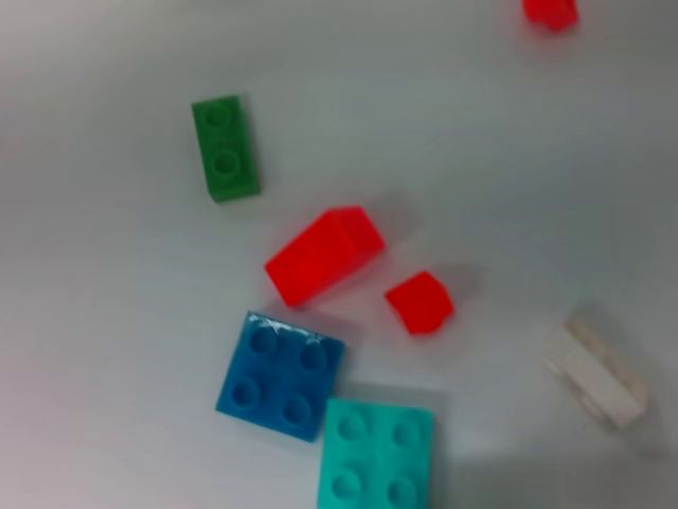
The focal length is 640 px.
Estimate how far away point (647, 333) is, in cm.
20.0
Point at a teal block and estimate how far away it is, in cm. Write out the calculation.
Position in the image: (377, 444)
Edge pixels: (323, 453), (429, 461)
Apparent size = sqrt((429 - 323)^2 + (461 - 453)^2) = 106 px
Physical size ≈ 3.1 cm
Distance = focal length * physical size / apparent size = 640 * 3.1 / 106 = 18.7 cm
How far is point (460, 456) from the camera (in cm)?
19.5
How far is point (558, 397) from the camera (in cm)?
19.7
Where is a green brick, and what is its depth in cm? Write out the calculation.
Position in the image: (231, 179)
Edge pixels: (215, 100), (235, 197)
Apparent size = sqrt((235 - 215)^2 + (197 - 100)^2) = 99 px
Physical size ≈ 3.3 cm
Distance = focal length * physical size / apparent size = 640 * 3.3 / 99 = 21.3 cm
